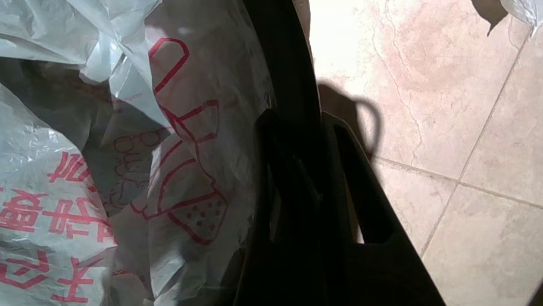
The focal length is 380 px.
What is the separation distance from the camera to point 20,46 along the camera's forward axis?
0.220 metres

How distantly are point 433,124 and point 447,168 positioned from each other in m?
0.057

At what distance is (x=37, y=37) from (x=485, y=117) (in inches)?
16.67

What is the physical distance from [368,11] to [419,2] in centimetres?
5.2

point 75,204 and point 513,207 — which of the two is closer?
point 75,204

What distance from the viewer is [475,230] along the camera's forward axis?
1.539 feet

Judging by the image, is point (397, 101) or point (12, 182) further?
point (397, 101)

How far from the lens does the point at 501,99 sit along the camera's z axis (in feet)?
1.354

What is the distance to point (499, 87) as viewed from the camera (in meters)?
0.408

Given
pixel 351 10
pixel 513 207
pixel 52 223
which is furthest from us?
pixel 513 207

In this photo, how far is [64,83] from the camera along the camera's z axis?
24.4 cm

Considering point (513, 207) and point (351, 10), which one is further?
point (513, 207)

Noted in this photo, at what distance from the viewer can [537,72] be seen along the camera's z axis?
15.88 inches

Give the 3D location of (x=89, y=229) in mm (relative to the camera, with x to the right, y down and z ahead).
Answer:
(-86, 36, 184)

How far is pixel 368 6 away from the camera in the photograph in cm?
37.3

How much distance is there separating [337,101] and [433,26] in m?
0.123

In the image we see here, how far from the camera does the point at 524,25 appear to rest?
38.5cm

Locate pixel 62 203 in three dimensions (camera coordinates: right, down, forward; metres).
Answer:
(-0.100, 0.024, 0.186)

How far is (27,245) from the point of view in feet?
0.578

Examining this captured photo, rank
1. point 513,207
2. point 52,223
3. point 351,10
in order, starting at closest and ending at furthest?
point 52,223 → point 351,10 → point 513,207

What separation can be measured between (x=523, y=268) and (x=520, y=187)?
120 mm

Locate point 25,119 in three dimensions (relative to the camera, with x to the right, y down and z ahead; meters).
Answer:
(-0.124, -0.017, 0.194)

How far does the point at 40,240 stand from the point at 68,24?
122 millimetres
